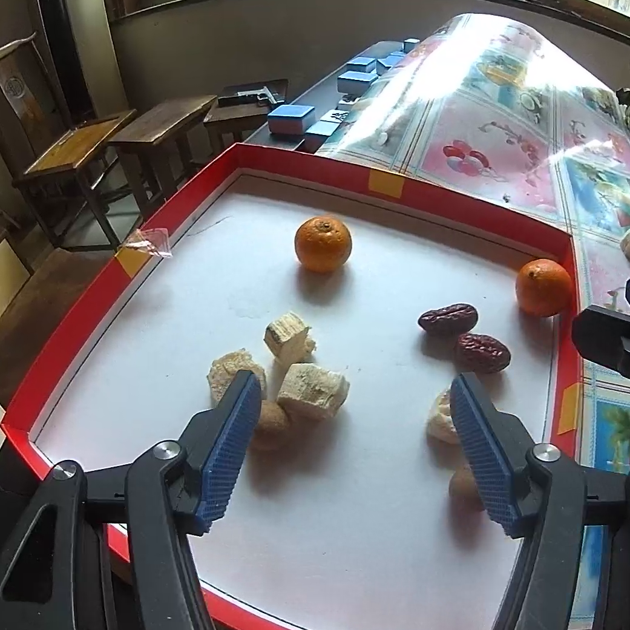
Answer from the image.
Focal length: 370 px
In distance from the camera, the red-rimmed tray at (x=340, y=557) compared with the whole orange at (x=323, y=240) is closer.
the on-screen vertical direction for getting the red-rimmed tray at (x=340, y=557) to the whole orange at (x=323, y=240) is up
